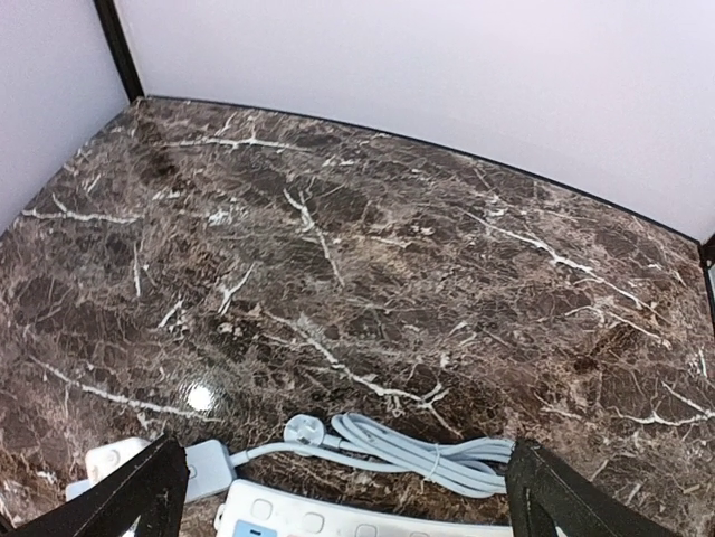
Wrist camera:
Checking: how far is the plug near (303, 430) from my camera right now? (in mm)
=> ~306 mm
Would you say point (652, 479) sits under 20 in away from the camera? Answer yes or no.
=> yes
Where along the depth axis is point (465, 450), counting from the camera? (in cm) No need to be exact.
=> ~29 cm
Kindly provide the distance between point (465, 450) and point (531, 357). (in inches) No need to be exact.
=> ~5 in
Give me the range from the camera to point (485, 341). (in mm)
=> ~372 mm
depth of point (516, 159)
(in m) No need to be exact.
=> ~0.54 m
